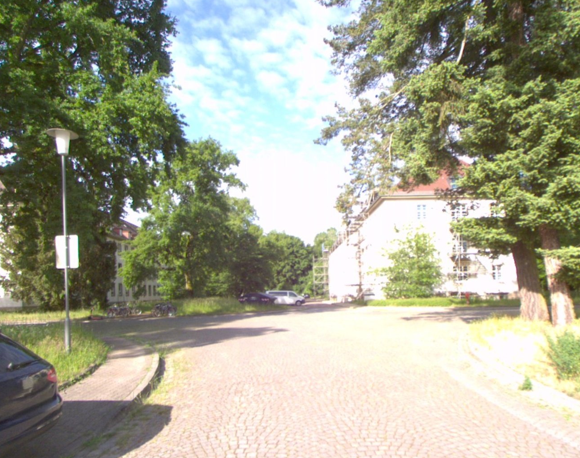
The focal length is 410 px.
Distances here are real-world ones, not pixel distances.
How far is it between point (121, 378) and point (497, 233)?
1018cm

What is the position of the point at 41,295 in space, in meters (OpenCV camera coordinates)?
(-21.47, 5.91, 35.74)

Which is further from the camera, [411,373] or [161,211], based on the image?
[161,211]

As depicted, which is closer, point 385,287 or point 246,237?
point 385,287

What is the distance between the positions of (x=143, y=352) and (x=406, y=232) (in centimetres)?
3790

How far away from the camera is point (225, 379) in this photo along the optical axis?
311 inches

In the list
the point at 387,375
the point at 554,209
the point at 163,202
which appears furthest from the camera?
the point at 163,202

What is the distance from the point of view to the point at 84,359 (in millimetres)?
9437

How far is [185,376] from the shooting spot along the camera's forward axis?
8552 mm

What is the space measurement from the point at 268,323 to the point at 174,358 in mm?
10994

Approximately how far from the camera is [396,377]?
7.51 meters

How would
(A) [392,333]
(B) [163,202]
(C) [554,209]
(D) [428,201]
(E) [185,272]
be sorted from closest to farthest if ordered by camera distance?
(C) [554,209]
(A) [392,333]
(D) [428,201]
(E) [185,272]
(B) [163,202]

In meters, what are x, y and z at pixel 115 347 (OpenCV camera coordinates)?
(-5.95, 4.06, 13.69)

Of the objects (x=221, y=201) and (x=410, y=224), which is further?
(x=221, y=201)

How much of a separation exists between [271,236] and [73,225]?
5863 cm

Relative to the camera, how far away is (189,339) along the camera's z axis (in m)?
15.7

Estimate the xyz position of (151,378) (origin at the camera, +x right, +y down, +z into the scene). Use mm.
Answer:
(-2826, 3061, 8084)

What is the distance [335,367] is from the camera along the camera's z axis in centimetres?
864

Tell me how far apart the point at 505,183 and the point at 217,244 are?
1752 inches

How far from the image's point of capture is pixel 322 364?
9.07 metres

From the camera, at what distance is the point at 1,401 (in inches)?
132

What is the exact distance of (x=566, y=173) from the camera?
991 centimetres

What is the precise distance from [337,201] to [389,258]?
90.6 feet
